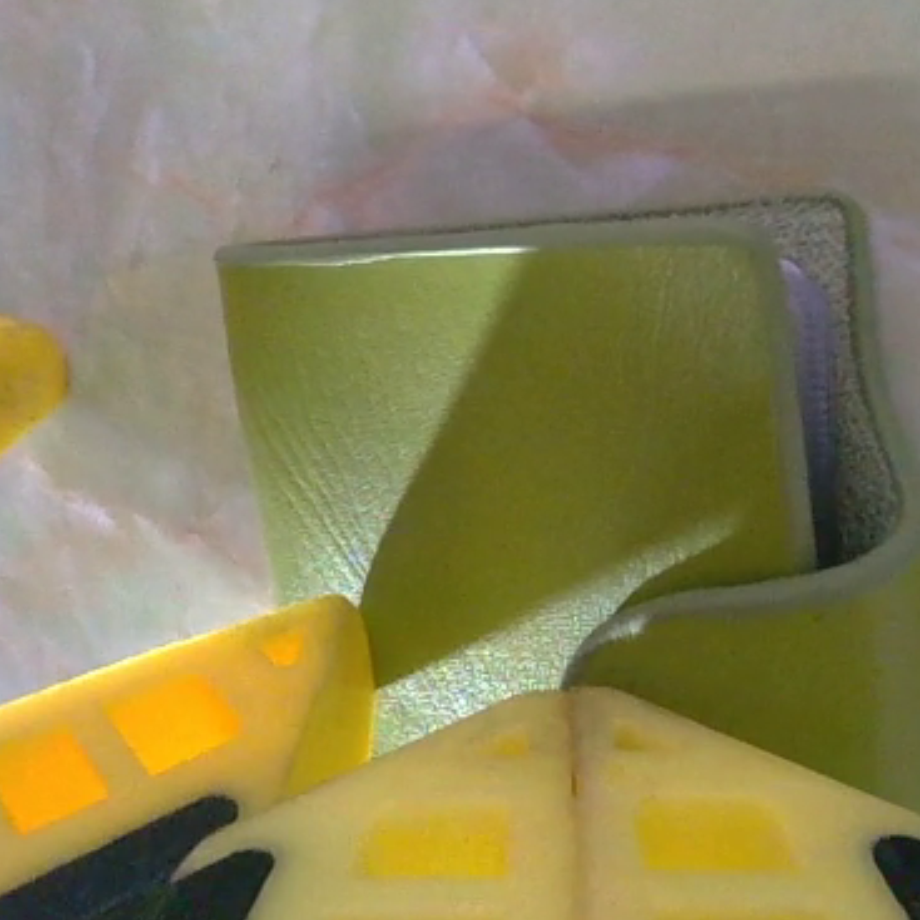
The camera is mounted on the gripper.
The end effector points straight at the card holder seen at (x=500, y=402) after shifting 0.7 cm to the left and 2.8 cm up.
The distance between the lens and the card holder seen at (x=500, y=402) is 9.5 cm.
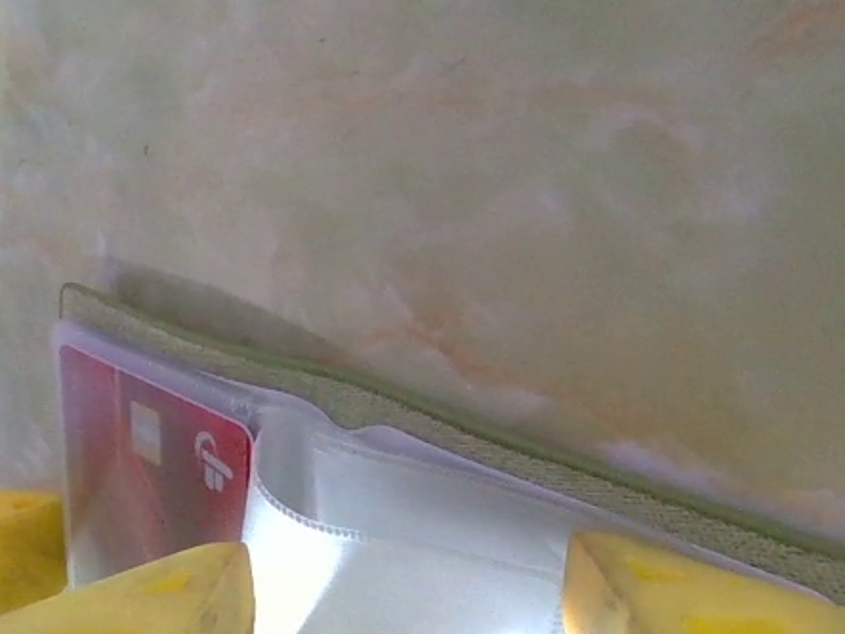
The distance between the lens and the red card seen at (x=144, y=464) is 14.7 cm.
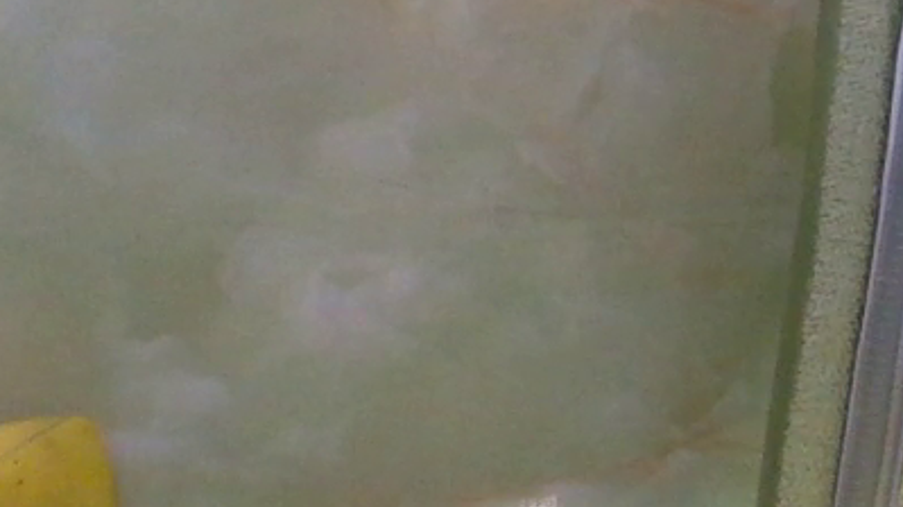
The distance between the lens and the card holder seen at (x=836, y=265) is 9.8 cm.
